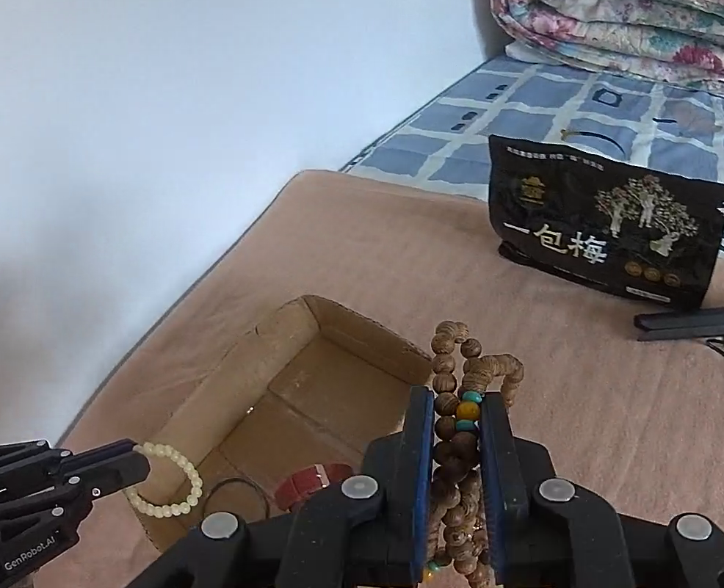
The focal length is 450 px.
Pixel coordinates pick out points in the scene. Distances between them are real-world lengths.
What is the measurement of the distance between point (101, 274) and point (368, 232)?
0.348 meters

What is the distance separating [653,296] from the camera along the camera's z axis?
371 mm

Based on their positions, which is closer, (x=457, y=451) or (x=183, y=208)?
(x=457, y=451)

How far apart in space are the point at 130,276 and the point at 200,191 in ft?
0.477

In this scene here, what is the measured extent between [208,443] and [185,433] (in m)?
0.028

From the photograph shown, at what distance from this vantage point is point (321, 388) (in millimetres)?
418

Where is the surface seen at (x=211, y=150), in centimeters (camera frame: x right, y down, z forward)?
(-20.9, -18.8, 56.6)

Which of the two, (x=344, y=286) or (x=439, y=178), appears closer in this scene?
(x=344, y=286)

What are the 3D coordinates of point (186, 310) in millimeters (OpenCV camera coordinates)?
(-228, 22, 554)

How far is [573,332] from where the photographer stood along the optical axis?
394 millimetres

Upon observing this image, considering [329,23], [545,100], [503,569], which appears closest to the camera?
[503,569]

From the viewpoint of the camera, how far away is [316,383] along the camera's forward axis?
1.390 ft

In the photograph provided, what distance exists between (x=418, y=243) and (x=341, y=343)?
0.543ft

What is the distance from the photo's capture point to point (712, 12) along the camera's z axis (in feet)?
1.846

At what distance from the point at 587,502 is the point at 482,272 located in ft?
1.397

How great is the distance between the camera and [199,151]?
551 mm

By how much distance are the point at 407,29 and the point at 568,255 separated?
606 millimetres

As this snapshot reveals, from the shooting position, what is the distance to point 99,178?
45.8 centimetres

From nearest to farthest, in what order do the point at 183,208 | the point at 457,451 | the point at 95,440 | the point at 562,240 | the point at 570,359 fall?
the point at 457,451, the point at 570,359, the point at 562,240, the point at 95,440, the point at 183,208

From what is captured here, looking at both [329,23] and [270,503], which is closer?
[270,503]

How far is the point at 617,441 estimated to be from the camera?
0.308 m

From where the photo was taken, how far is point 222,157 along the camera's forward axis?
1.910 ft

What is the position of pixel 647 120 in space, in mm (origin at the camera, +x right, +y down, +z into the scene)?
(505, -321, 655)
